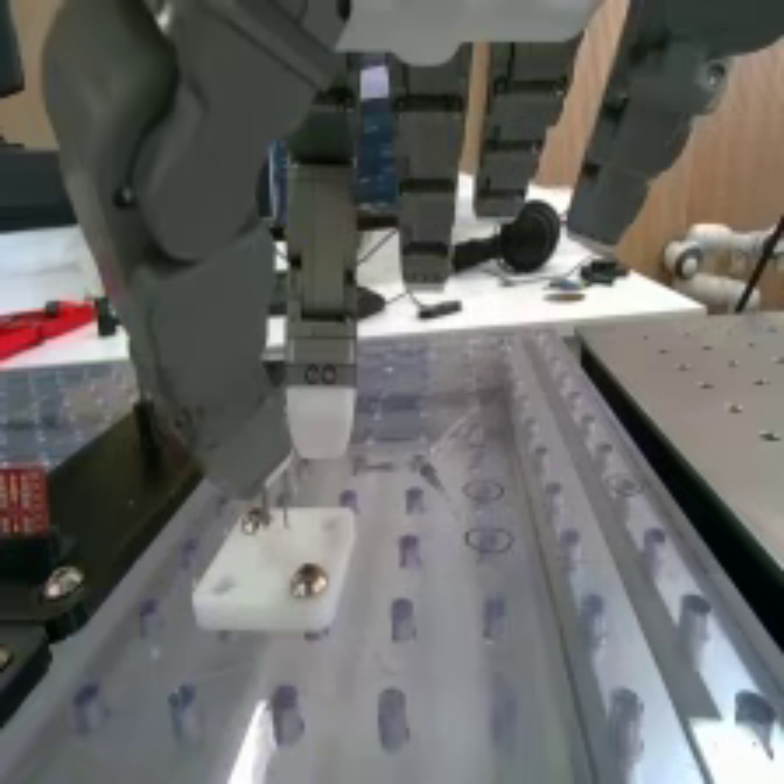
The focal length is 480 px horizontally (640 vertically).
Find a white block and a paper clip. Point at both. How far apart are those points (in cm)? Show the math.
White block: pixel (253, 586), depth ≈ 13.2 cm
Paper clip: pixel (285, 488), depth ≈ 18.8 cm
Difference across the image ≈ 1.3 cm
Depth difference = 18.8 − 13.2 = 5.6 cm
Total distance = √(difference across the image² + depth difference²) = √(1.3² + 5.6²) = 5.7 cm
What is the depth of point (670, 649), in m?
0.11
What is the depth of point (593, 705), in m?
0.10
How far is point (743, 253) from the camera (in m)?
2.18
